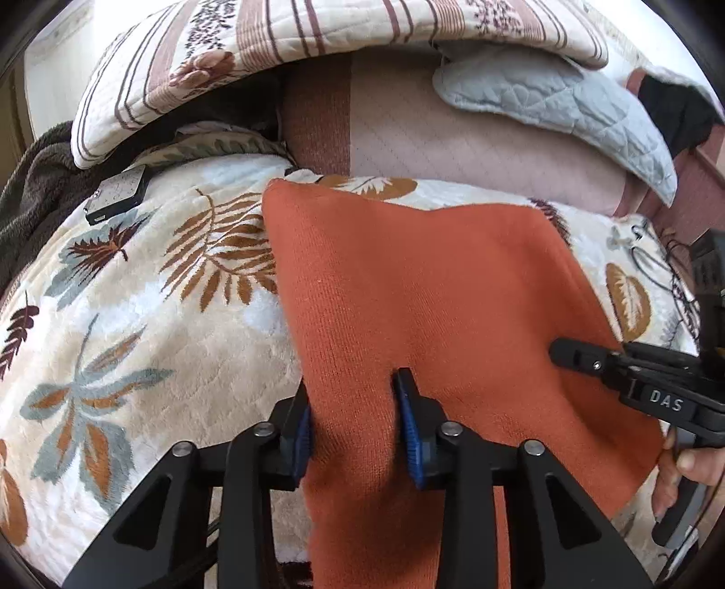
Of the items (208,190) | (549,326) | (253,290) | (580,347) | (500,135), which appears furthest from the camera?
(500,135)

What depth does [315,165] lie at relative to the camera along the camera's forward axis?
1.185 ft

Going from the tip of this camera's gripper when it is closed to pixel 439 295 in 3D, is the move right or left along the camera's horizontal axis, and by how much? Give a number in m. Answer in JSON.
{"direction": "right", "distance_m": 0.046}

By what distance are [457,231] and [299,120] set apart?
285 millimetres

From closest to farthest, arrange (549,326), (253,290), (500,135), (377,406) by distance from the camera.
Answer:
(377,406)
(549,326)
(253,290)
(500,135)

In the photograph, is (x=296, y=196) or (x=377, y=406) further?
(x=296, y=196)

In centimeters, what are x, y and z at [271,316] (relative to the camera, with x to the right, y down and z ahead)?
(-5.9, 0.9, 18.8)

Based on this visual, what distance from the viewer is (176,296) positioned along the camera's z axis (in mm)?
180

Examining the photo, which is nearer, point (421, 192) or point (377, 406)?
point (377, 406)

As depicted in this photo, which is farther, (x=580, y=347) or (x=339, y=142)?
(x=339, y=142)

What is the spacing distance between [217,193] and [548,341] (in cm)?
33.2

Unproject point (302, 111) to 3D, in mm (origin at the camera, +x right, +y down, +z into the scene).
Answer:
(-76, -267, 318)

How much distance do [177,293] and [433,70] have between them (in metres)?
0.399

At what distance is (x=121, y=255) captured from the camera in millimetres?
192

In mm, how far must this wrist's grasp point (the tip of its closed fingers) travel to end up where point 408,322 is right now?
36

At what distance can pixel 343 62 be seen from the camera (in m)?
0.280

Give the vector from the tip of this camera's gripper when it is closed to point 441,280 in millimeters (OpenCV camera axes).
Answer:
(50, -49, 30)

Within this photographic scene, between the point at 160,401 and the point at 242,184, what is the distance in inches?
9.80

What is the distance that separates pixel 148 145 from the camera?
0.265 meters

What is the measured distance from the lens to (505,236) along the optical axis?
0.618ft

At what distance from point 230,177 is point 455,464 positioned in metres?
0.344

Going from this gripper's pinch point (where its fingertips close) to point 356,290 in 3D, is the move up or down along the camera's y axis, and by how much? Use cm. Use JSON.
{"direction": "up", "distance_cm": 4.1}

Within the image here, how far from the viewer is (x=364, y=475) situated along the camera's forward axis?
83 millimetres

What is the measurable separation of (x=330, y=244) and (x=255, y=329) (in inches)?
3.29

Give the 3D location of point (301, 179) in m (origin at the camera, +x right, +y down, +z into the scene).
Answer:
(-0.069, -0.153, 0.317)

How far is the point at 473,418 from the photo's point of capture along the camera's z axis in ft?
0.368

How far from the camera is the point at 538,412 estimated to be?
4.48 inches
